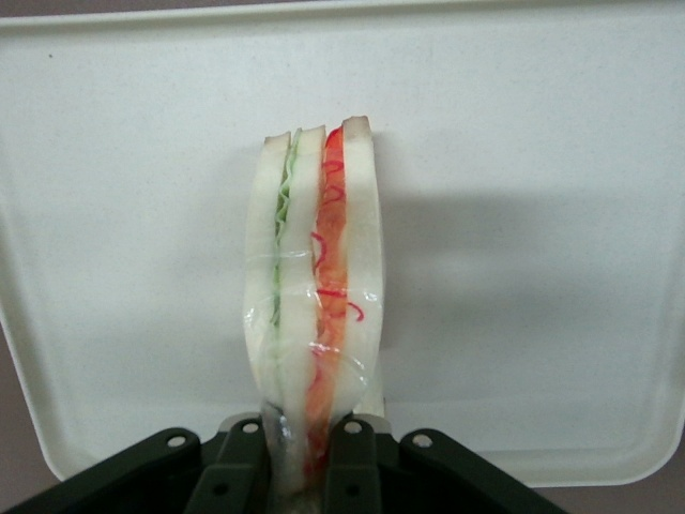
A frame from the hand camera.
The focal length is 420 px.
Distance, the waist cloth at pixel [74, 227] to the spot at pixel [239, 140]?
The camera can't see the waist cloth from here.
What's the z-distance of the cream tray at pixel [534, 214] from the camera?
~212mm
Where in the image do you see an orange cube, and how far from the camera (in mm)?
There isn't an orange cube in this view.
